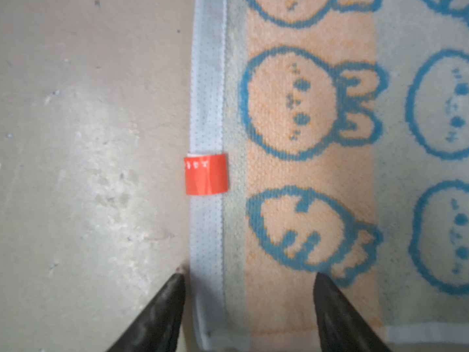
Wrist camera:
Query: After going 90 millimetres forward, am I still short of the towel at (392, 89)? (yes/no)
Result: no
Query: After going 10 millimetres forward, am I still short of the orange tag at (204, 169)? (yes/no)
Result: yes
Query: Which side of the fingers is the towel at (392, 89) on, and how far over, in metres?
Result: Estimate: 0.068 metres to the right.
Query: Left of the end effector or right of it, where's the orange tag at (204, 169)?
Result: Left.
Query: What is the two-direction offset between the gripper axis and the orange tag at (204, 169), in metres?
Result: Move the gripper 0.018 metres to the left and 0.044 metres up.
